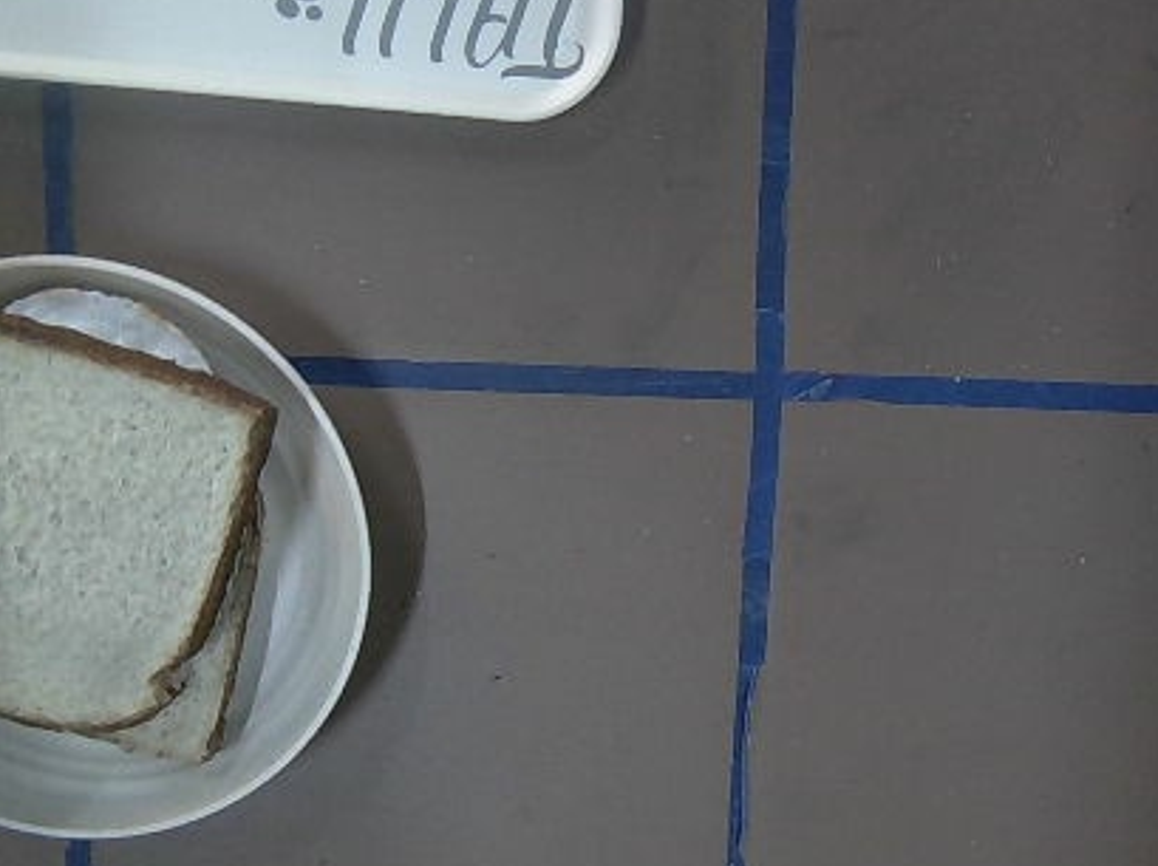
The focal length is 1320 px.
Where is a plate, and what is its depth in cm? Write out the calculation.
Location: (32, 779)
Opposite edges: (73, 258), (73, 836)
Apparent size = 836 - 258 = 578 px
Real size ≈ 20.1 cm
Distance = focal length * real size / apparent size = 1320 * 20.1 / 578 = 45.9 cm
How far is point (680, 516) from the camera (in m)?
0.473
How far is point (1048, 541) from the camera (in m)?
0.477
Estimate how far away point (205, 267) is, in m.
0.457
